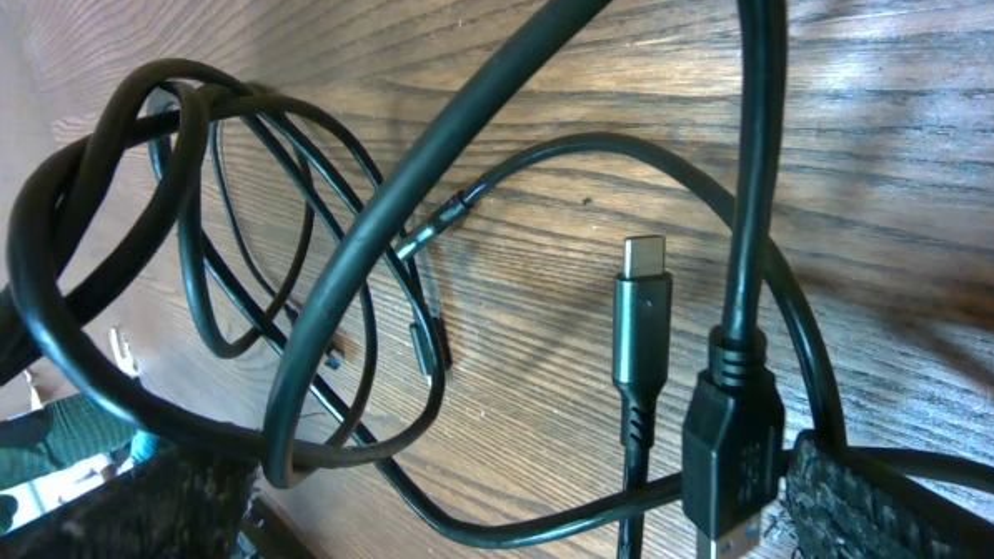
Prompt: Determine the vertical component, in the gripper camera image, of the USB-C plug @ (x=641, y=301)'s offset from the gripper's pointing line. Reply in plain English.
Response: Aligning the fingers with the USB-C plug @ (x=641, y=301), as seen in the wrist camera, takes a vertical move of 0.022 m up.

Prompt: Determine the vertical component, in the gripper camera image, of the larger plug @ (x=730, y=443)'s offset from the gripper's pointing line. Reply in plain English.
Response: Aligning the fingers with the larger plug @ (x=730, y=443), as seen in the wrist camera, takes a vertical move of 0.010 m up.

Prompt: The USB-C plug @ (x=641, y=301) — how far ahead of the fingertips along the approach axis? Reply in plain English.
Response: Along the gripper's pointing direction, the USB-C plug @ (x=641, y=301) lies ahead of the fingertips by 0.015 m.

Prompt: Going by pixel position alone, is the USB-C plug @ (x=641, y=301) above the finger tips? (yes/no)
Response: Yes.

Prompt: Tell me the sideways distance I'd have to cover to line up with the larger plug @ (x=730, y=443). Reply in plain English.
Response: Centering the tool tip on the larger plug @ (x=730, y=443) calls for a sideways translation of 0.032 m to the right.

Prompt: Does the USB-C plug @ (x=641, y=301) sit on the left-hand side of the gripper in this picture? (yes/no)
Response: no

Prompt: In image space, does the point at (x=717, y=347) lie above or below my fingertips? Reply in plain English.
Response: In the camera image, the point at (x=717, y=347) is above the fingertips.

